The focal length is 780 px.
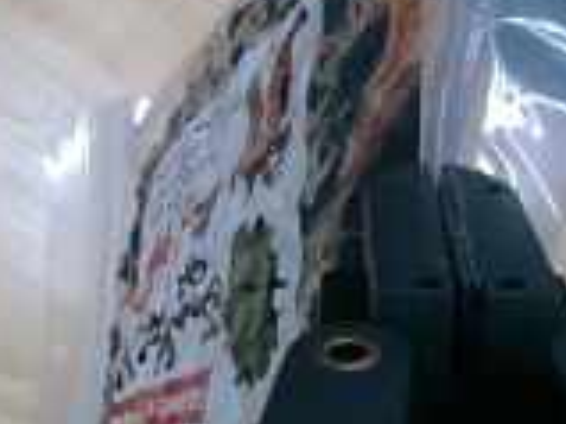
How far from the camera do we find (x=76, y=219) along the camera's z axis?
41.0cm

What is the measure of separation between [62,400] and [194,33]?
0.231 meters

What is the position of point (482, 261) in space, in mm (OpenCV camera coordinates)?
(22, 5, 82)

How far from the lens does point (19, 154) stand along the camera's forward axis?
0.421 metres

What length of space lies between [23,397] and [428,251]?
319 mm

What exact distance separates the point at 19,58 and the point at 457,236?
40.6 cm

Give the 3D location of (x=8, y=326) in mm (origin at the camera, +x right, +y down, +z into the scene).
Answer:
(-127, 53, 379)

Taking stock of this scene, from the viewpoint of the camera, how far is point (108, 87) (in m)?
0.451

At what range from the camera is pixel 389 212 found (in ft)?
0.313

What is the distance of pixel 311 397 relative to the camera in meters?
0.066

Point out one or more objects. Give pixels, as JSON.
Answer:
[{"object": "snack bag", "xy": [272, 187]}]

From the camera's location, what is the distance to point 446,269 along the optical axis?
0.271 ft

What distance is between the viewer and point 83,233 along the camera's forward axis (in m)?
0.407

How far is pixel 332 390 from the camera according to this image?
0.218ft
